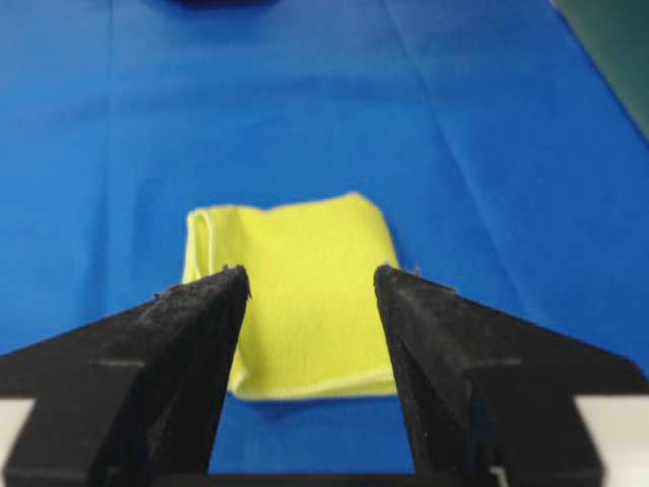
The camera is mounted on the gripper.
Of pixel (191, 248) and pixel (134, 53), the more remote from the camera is pixel (134, 53).
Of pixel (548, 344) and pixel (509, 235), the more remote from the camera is pixel (509, 235).
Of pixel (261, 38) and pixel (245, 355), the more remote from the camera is pixel (261, 38).
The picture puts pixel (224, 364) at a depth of 0.139 meters.
